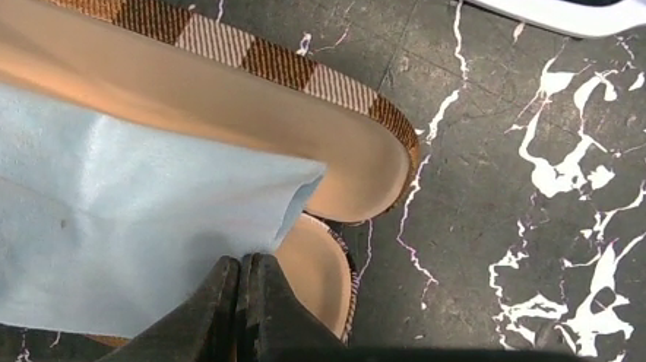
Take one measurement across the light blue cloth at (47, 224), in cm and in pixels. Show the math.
Real size ≈ 6.0 cm
Endpoints: (20, 326), (80, 108)
Apparent size = √((80 - 20)² + (326 - 108)²) = 226 px
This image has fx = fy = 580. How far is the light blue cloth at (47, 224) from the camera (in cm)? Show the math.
Distance from the camera = focal length · real size / apparent size = 580 · 6.0 / 226 = 15.4 cm
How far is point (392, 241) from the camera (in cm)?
19.4
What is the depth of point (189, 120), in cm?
16.5
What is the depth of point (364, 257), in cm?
19.7
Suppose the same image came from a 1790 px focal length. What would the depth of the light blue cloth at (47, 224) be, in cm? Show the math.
Distance from the camera = focal length · real size / apparent size = 1790 · 6.0 / 226 = 47.5 cm
